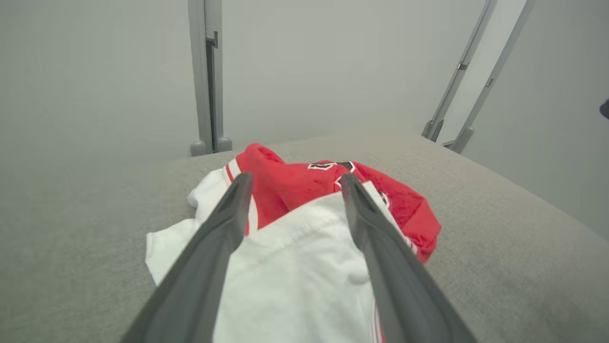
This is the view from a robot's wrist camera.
Query: Distance between pixel (418, 213) and pixel (501, 243) please
(a) 0.595 meters (b) 0.151 meters (c) 1.181 meters (d) 0.300 meters
Result: (b)
Query: Which is nearer to us in this shot, pixel (127, 287) or pixel (407, 277)?
(a) pixel (407, 277) (b) pixel (127, 287)
Result: (a)
Query: Which is nearer to us in this shot, pixel (260, 137) or pixel (46, 275)?
(a) pixel (46, 275) (b) pixel (260, 137)
Result: (a)
Query: How much distance separates the camera from pixel (145, 291)?
(a) 1.146 meters (b) 0.599 meters (c) 0.164 meters (d) 0.313 meters
Result: (c)
Query: Ranking pixel (501, 243) and pixel (418, 213) by distance from the camera, which comes out farther?
(a) pixel (418, 213) (b) pixel (501, 243)
Result: (b)
Query: how far apart pixel (46, 275) and pixel (145, 291)
(a) 0.077 meters (b) 0.125 meters
Result: (a)
